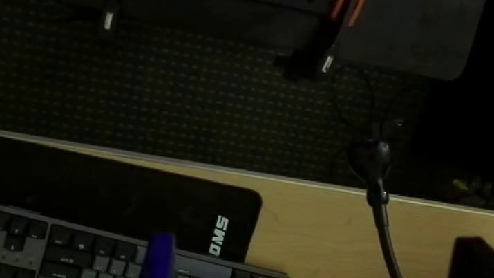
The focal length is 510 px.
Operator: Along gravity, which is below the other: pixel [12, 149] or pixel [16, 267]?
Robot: pixel [12, 149]
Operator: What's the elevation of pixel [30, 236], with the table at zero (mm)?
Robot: 20 millimeters
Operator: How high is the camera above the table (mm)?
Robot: 567 millimeters
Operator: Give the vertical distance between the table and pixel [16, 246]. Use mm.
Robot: 21 millimeters
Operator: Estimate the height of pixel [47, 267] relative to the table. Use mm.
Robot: 25 millimeters
